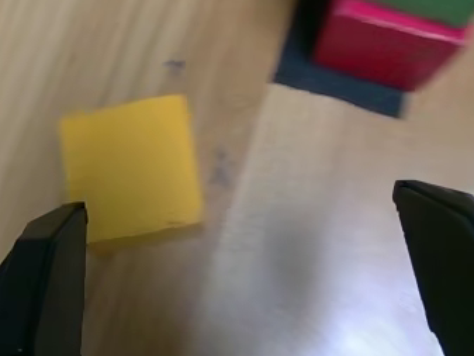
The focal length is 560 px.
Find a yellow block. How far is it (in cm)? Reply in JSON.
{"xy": [130, 166], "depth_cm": 15.9}
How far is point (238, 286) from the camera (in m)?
0.187
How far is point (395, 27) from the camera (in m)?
0.163
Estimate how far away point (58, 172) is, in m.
0.197
